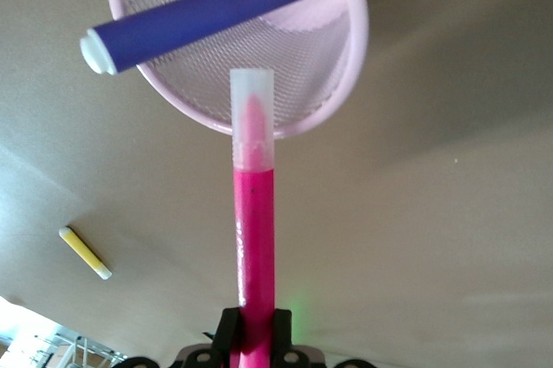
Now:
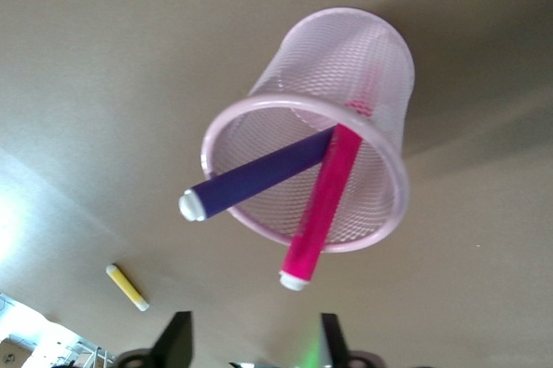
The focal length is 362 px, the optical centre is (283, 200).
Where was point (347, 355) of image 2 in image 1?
on the gripper
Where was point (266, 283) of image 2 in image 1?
[230, 233]
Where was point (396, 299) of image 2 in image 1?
[370, 238]
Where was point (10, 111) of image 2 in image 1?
out of view
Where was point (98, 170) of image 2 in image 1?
[30, 104]
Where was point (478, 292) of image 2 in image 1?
[456, 220]
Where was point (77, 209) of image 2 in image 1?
[16, 159]
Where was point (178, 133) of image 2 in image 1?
hidden
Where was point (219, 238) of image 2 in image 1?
[176, 181]
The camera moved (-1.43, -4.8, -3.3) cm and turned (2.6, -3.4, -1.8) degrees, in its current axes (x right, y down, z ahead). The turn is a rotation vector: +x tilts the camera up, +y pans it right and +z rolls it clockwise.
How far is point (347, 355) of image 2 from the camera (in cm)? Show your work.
Match in image 1: it moves with the camera, so can't triangulate
Estimated depth ≈ 11.9 cm
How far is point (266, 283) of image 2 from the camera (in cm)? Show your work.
Match in image 1: (230, 233)
Lens distortion: small
Without the rotation = (230, 233) rotated by (-2.6, 3.4, 1.8) degrees = (250, 248)
Disparity in y = 248 - 283 = -35 px
Pixels from centre = 248 - 200 = 48 px
Depth = (focal length × move down - pixels from centre × move ahead) / disparity = (362 × (-4.8) - 48 × (-3.3)) / (-35) = (-1737.6 - (-158.4)) / (-35) = -1579.2 / (-35) = 45.1 cm
